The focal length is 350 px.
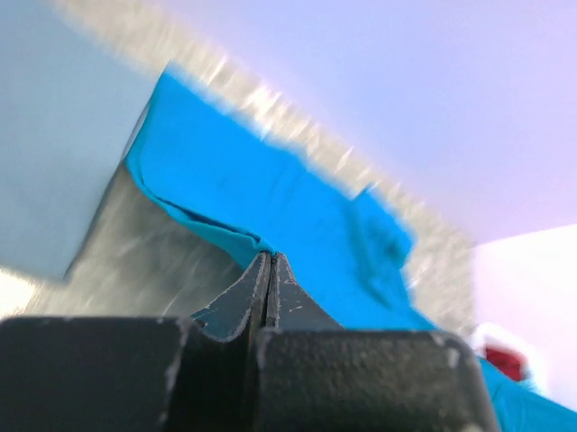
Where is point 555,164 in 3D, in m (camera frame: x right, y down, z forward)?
(0.483, -0.097, 0.628)

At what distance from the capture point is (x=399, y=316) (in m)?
0.608

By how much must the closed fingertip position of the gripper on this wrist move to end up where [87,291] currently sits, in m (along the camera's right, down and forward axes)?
(-0.190, 0.054, 0.195)

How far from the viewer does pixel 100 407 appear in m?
0.029

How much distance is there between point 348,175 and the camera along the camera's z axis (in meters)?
0.668

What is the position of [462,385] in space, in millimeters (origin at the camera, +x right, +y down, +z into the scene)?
(15, 14, 30)

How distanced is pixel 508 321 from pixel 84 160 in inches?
35.30

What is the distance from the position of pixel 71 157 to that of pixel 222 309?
312mm

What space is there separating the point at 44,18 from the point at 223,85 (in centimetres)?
23.0

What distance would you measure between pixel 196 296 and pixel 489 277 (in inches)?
30.50

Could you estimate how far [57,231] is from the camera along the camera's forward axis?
309 millimetres

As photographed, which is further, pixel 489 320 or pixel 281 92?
pixel 489 320

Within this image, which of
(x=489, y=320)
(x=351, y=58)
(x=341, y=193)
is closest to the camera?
(x=351, y=58)

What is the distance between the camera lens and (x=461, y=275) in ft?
2.801

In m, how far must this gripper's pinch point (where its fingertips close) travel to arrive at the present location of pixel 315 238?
0.419

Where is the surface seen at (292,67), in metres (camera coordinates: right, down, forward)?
(0.008, -0.232, 0.542)

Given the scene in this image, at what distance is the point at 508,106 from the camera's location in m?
0.536

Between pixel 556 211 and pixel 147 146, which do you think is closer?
pixel 147 146

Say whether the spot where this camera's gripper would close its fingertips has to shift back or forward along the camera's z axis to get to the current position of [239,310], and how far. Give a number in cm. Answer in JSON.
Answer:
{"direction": "back", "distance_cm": 6.4}

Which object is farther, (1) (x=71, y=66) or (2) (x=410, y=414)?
(1) (x=71, y=66)

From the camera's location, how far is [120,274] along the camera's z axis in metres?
0.367

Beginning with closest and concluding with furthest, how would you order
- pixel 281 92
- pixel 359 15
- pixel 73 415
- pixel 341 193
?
1. pixel 73 415
2. pixel 359 15
3. pixel 281 92
4. pixel 341 193

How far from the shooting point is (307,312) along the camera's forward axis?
84 mm

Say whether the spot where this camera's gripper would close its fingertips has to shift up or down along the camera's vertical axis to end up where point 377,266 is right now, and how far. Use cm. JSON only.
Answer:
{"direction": "down", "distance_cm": 6.7}

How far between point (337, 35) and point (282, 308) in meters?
0.486

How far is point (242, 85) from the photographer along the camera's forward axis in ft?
1.822

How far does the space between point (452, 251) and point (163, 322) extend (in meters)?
0.923
